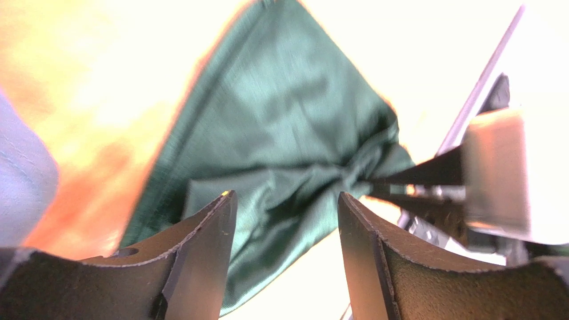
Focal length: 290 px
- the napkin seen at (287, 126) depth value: 21.3 cm
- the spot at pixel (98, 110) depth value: 13.9 cm
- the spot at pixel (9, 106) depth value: 11.9 cm
